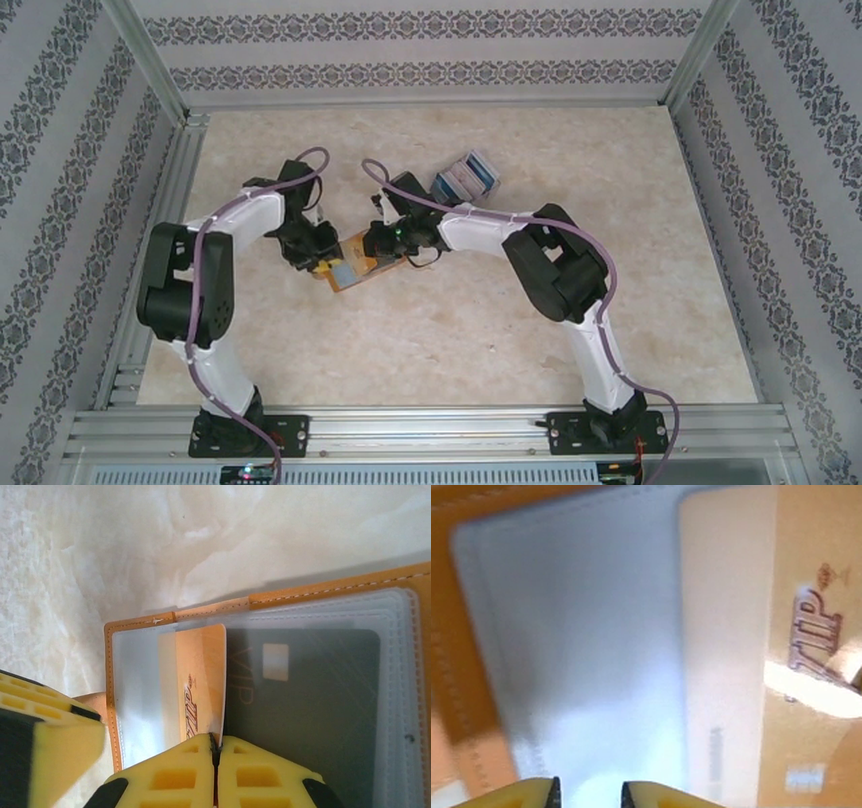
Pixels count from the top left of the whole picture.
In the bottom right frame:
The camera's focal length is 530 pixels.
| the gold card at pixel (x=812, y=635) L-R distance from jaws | 44 mm to the right |
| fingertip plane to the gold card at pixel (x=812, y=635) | 24 mm |
